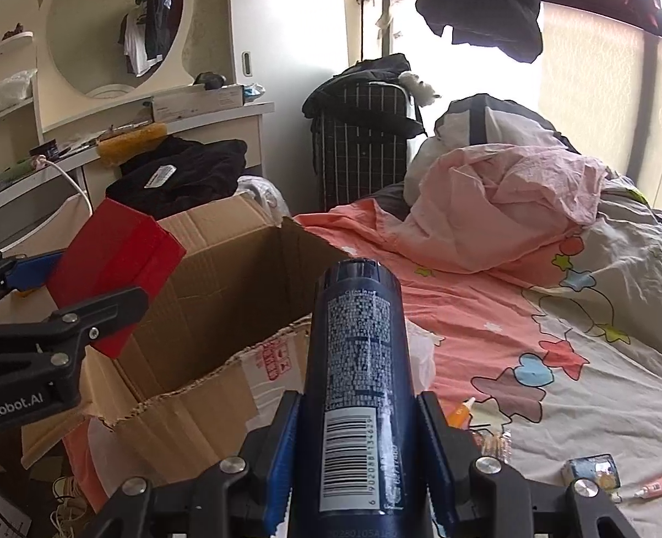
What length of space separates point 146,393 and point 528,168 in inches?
26.30

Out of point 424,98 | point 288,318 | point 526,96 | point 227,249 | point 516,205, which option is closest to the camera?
point 227,249

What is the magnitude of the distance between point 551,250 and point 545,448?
363 mm

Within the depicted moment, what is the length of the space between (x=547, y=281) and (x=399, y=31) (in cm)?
140.3

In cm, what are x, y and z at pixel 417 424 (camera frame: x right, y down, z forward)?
(2.7, 4.8, 9.6)

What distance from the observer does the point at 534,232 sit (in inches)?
20.15

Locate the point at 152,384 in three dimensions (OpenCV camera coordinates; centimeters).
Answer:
(-21.5, 12.8, 34.6)

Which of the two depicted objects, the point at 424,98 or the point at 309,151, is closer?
the point at 424,98

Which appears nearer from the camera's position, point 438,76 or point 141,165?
point 141,165

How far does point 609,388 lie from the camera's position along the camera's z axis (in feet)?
1.06

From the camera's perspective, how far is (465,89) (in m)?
1.23

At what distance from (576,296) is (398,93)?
718 mm

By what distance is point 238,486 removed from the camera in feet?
0.22

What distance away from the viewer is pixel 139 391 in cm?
33.5

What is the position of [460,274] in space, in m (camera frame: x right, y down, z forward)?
(0.222, 0.006, 0.557)

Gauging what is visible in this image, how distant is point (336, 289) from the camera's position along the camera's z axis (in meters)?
0.13

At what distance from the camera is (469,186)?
54.6cm

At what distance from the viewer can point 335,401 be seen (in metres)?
0.10

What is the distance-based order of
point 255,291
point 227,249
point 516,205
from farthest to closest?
point 516,205 → point 255,291 → point 227,249

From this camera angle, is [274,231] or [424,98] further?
[424,98]

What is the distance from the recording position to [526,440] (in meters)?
0.29

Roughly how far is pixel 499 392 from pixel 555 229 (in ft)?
1.10

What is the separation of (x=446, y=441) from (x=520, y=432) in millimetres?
305
